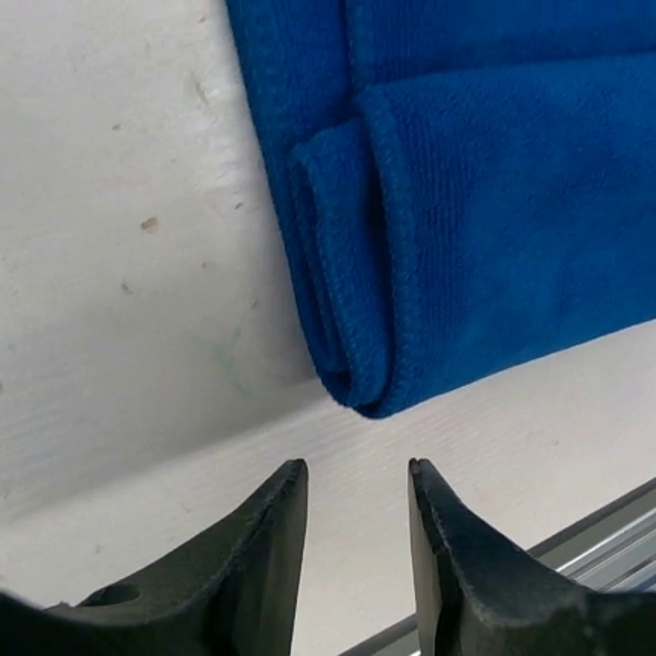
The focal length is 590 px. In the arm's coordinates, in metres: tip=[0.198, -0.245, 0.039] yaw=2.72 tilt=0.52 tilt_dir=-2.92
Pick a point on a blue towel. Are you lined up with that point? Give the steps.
Blue towel: at (505, 205)
Spot straight below the gripper: (319, 404)
Gap right in the image ≈ 0.032 m
Gap up in the image ≈ 0.063 m
Image right, in the arm's axes = (cos(yaw), sin(yaw)) = (cos(2.72), sin(2.72)) = (-0.912, 0.409)
Image up, in the arm's axes = (-sin(yaw), cos(yaw)) = (-0.409, -0.912)
Move = gap right * image right + gap up * image up = 0.032 * (-0.912, 0.409) + 0.063 * (-0.409, -0.912) = (-0.055, -0.044) m
Goal = tip + move = (0.198, -0.245) + (-0.055, -0.044) = (0.143, -0.289) m
Length of the move = sqrt((-0.055)^2 + (-0.044)^2) = 0.070 m
Lined up (within 0.02 m)? 0.070 >= 0.02, so no
